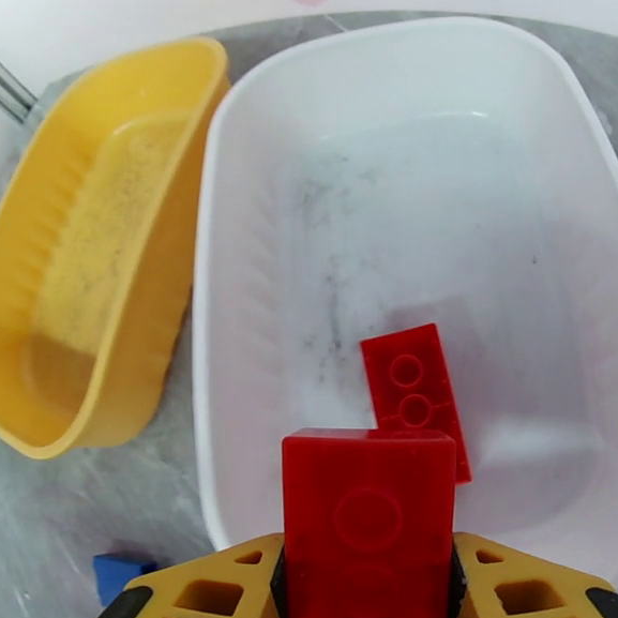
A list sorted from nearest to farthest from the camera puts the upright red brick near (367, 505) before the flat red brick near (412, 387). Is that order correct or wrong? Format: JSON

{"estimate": "correct"}

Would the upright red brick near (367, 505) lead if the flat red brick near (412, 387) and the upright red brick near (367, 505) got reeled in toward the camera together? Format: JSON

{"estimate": "yes"}

